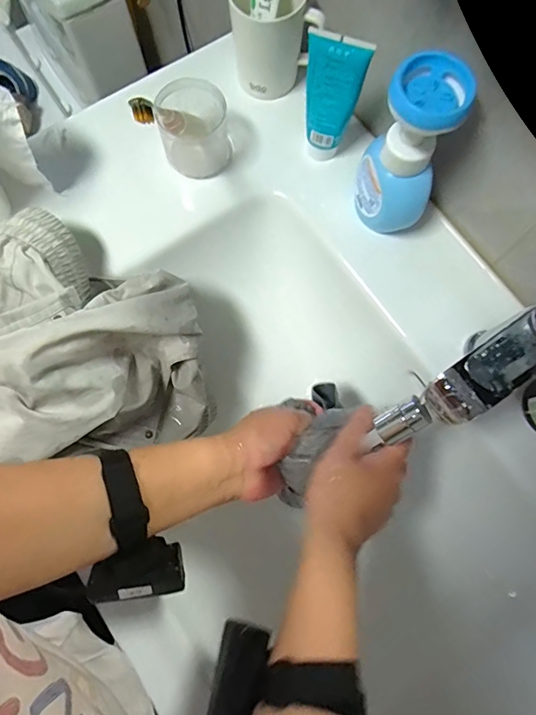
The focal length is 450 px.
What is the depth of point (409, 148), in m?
0.387
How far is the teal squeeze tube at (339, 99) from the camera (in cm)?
46.9
